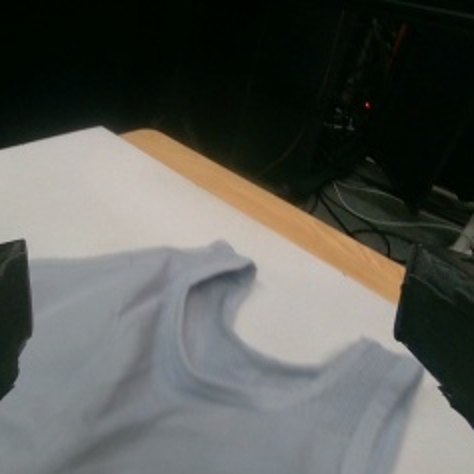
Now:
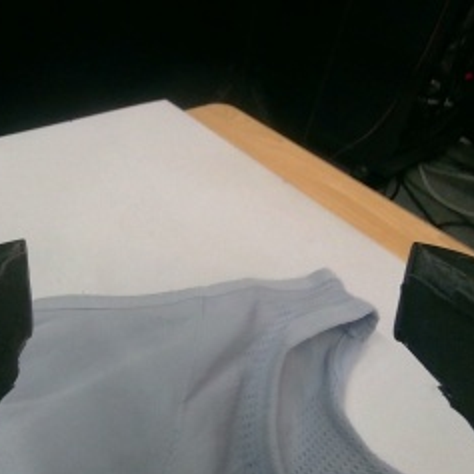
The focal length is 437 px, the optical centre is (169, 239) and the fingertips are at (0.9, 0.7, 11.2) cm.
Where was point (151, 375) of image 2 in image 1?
[96, 301]
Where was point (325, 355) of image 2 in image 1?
[221, 297]
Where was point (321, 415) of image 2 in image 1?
[215, 329]
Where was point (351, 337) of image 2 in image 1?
[239, 284]
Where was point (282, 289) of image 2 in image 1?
[188, 251]
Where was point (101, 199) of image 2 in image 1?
[52, 202]
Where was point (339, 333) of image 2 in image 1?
[230, 282]
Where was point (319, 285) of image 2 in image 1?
[215, 249]
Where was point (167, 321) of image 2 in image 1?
[104, 270]
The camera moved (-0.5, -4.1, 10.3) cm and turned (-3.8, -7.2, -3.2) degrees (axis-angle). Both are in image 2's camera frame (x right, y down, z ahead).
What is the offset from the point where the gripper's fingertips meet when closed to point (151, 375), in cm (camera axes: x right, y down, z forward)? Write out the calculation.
Same point in image 1: (96, 301)
Lens distortion: small
With the camera's turn undone = (96, 301) rotated by (3.8, 7.2, 3.2) degrees = (149, 268)
Shift in y = 268 − 375 = -107 px
Pixels from centre = 268 − 239 = 29 px
Depth = (focal length × move down − pixels from centre × move ahead) ÷ shift = (437 × (-4.1) − 29 × 10.3) ÷ (-107) = (-1791.7 − 298.7) ÷ (-107) = -2090.4 ÷ (-107) = 19.5 cm
Right of the camera = (x − centre x) × depth ÷ focal length = (151 − 169) × 19.5 ÷ 437 = -0.8 cm
Down from the camera = (y − centre y) × depth ÷ focal length = (375 − 239) × 19.5 ÷ 437 = 6.1 cm
From the fingertips = (right, down, depth) − fingertips = (-0.8, 6.1, 19.5) − (0.9, 0.7, 11.2) = (-1.7, 5.4, 8.3) cm
Between the fingers? no
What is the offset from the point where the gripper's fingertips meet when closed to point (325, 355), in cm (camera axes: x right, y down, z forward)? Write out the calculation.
Same point in image 1: (221, 297)
Lens distortion: small
With the camera's turn undone = (221, 297) rotated by (3.8, 7.2, 3.2) degrees = (275, 273)
Shift in y = 273 − 355 = -82 px
Pixels from centre = 273 − 239 = 34 px
Depth = (focal length × move down − pixels from centre × move ahead) ÷ shift = (437 × (-4.1) − 34 × 10.3) ÷ (-82) = (-1791.7 − 350.2) ÷ (-82) = -2141.9 ÷ (-82) = 26.1 cm
Right of the camera = (x − centre x) × depth ÷ focal length = (325 − 169) × 26.1 ÷ 437 = 9.3 cm
Down from the camera = (y − centre y) × depth ÷ focal length = (355 − 239) × 26.1 ÷ 437 = 6.9 cm
From the fingertips = (right, down, depth) − fingertips = (9.3, 6.9, 26.1) − (0.9, 0.7, 11.2) = (8.4, 6.2, 14.9) cm
Between the fingers? no
